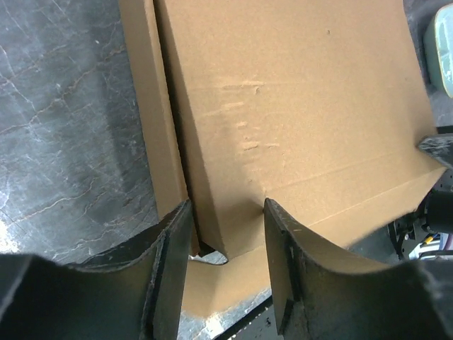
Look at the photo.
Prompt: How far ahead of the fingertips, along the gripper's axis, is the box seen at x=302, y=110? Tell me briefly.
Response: Estimated 2.6 in.

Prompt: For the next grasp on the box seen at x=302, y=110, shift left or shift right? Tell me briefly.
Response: The box seen at x=302, y=110? right.

